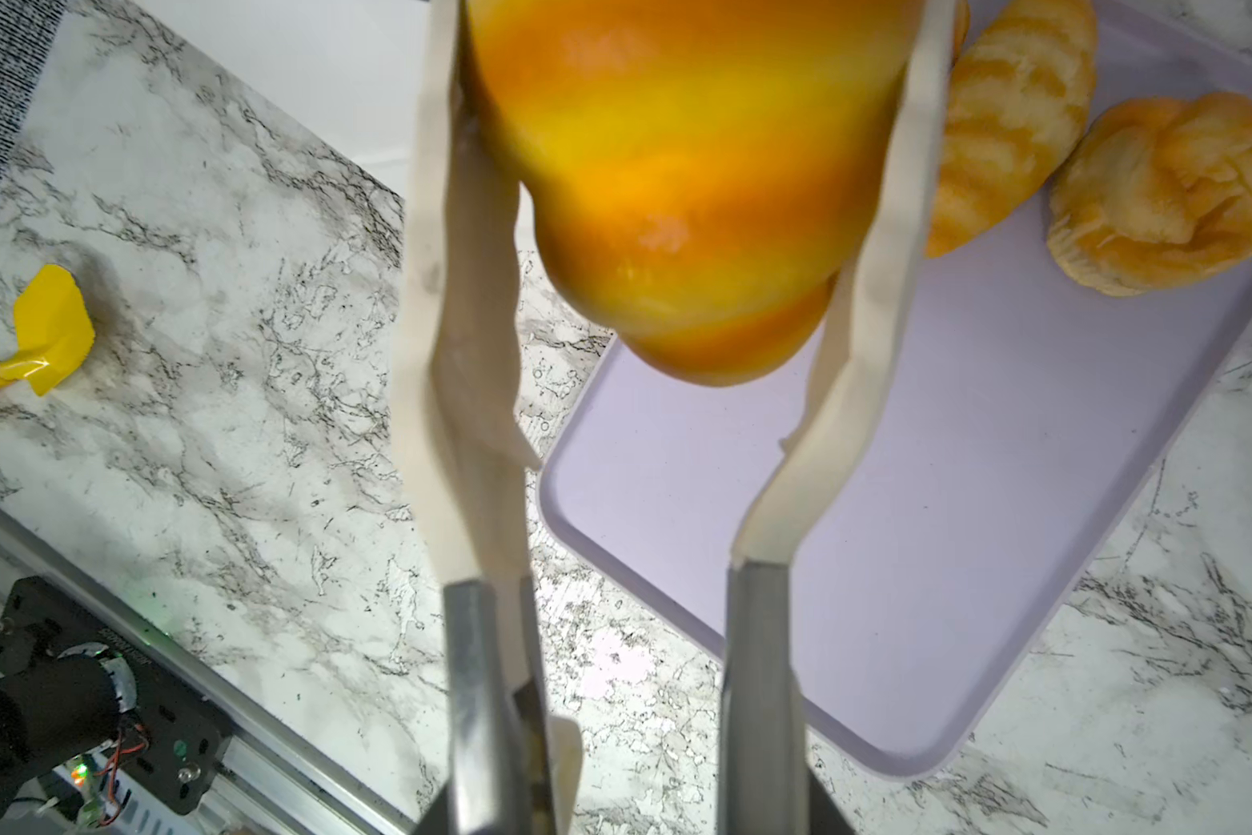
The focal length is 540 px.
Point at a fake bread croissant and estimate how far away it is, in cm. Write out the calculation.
Pixel: (1181, 190)
Edges: (1120, 104), (1210, 275)
Size in pixels = √((1210 - 1120)² + (275 - 104)²) = 193 px
True size ≈ 8.2 cm
Depth = focal length × true size / size in pixels = 540 × 8.2 / 193 = 22.9 cm
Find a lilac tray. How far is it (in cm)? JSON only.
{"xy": [1047, 390], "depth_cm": 28.2}
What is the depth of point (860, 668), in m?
0.300
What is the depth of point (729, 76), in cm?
6.4
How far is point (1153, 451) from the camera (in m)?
0.272
